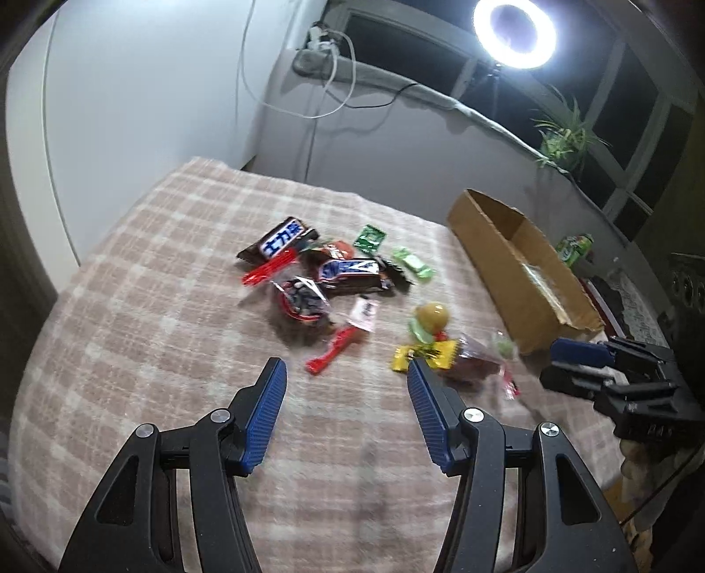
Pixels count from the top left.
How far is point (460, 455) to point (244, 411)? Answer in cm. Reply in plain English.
The segment joining point (460, 455) and point (244, 411) has a length of 7 cm.

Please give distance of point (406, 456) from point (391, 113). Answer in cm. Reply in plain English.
A straight line from point (406, 456) to point (391, 113) would be 71 cm long.

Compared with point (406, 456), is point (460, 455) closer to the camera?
yes

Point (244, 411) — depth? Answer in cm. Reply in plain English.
The estimated depth of point (244, 411) from the camera is 8 cm.

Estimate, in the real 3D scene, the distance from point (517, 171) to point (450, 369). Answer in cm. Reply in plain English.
As the crow flies, point (517, 171) to point (450, 369) is 76 cm.

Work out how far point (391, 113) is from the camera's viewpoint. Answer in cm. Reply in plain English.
The z-distance from the camera to point (391, 113) is 57 cm.

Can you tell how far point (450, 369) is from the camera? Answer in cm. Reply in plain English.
Measured from the camera, point (450, 369) is 18 cm away.

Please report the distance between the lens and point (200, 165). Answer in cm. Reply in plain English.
The range from the camera to point (200, 165) is 29 cm.

